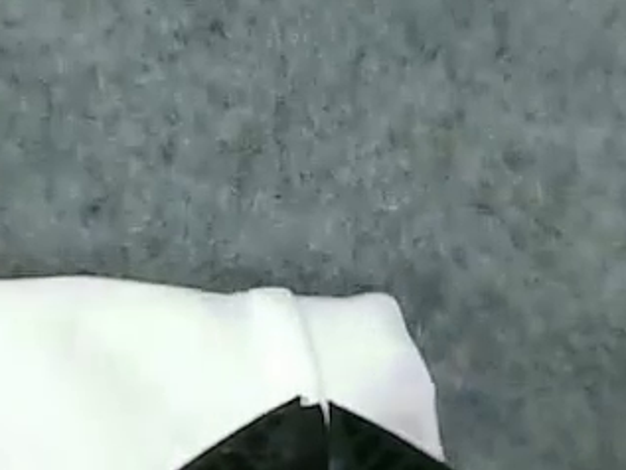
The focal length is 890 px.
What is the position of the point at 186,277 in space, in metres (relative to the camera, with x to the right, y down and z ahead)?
(-0.027, 0.009, 0.191)

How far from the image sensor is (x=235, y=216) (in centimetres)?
19.2

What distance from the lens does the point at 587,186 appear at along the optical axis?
0.649ft

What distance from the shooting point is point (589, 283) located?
197 millimetres

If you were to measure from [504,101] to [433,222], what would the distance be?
0.03 meters

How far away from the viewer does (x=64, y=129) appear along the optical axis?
0.19m

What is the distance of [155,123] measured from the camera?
193 millimetres

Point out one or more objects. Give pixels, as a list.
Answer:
- white shirt (18,441)

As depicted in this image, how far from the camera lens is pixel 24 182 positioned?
190 mm

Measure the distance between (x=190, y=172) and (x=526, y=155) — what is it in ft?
0.24

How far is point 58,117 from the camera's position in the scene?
7.55 inches

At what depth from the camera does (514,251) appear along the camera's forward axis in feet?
0.64

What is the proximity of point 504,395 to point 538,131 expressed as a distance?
0.194ft

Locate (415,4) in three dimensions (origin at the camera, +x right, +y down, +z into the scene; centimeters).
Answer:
(2.2, -4.9, 19.7)

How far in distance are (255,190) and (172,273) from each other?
2.5 centimetres
